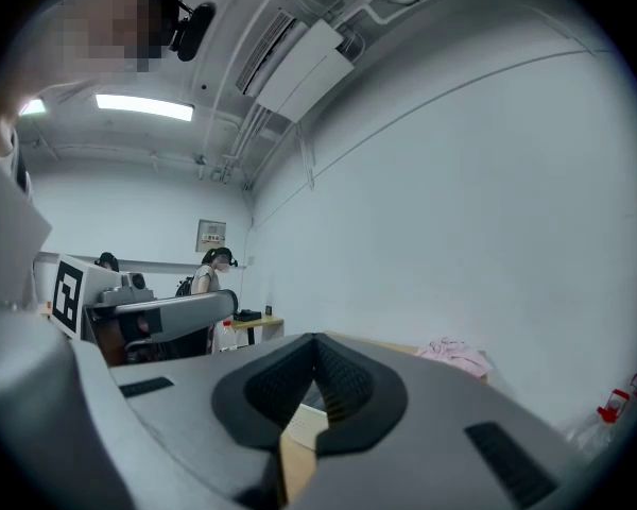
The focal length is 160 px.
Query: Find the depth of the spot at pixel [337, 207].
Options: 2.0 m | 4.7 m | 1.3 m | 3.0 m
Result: 1.3 m
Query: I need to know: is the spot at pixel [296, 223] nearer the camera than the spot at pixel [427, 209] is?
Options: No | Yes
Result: No
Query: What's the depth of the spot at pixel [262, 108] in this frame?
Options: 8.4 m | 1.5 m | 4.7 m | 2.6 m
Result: 1.5 m
